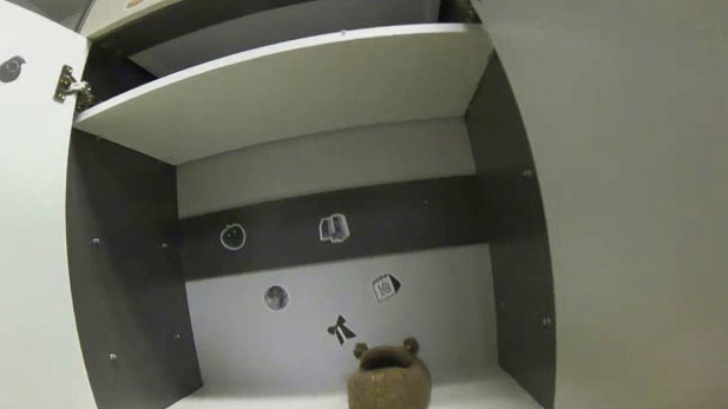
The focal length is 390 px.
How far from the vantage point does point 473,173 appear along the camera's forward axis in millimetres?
576

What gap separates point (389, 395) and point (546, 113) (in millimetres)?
285

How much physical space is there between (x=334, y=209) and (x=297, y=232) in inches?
2.73

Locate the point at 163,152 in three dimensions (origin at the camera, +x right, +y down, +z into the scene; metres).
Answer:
(-0.321, -0.114, 0.554)

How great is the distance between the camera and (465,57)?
1.374ft

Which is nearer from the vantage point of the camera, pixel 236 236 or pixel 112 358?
pixel 112 358

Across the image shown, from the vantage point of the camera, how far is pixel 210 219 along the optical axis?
1.916 feet

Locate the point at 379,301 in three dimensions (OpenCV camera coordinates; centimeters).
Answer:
(2.4, 16.0, 53.5)

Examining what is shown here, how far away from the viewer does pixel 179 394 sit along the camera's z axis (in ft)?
1.453

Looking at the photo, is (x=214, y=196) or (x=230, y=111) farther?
(x=214, y=196)

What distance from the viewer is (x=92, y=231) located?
0.375 m

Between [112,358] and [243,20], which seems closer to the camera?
[112,358]

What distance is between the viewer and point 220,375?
0.521 meters

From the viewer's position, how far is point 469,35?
37.4 cm

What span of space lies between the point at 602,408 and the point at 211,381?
57.3 cm

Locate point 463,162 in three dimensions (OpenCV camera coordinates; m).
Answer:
(0.155, -0.081, 0.582)

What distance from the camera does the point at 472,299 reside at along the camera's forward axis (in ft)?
1.727

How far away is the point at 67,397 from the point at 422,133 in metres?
0.625

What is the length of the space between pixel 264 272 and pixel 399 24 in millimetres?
520

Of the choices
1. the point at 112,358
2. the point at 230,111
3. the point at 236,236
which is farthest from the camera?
the point at 236,236

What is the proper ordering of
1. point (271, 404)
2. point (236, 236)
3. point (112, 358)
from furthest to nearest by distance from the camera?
point (236, 236) → point (271, 404) → point (112, 358)

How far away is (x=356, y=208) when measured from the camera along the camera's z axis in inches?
22.55

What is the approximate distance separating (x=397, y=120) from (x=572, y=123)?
1.328 feet
